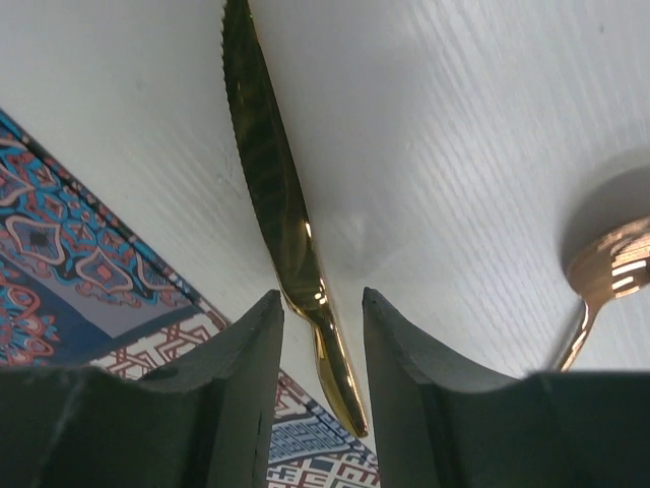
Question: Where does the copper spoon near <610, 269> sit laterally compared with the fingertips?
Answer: Approximately 0.099 m to the right.

